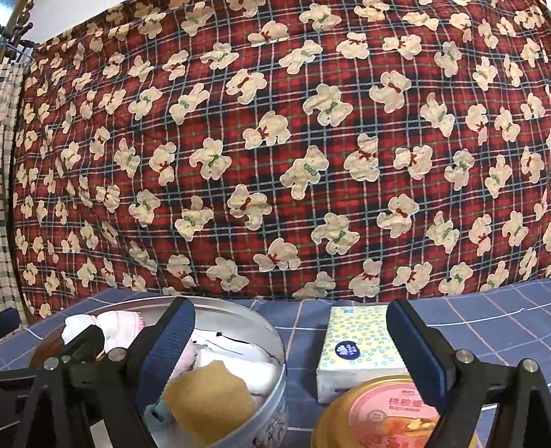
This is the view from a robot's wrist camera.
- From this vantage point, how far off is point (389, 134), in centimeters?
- Approx. 38 cm.
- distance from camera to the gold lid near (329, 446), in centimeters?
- Approx. 12 cm.
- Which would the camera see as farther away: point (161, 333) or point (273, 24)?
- Point (273, 24).
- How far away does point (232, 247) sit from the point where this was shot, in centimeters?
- Approx. 44 cm.
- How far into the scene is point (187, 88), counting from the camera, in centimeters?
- Approx. 42 cm.
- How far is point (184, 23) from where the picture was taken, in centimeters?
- Approx. 41 cm.
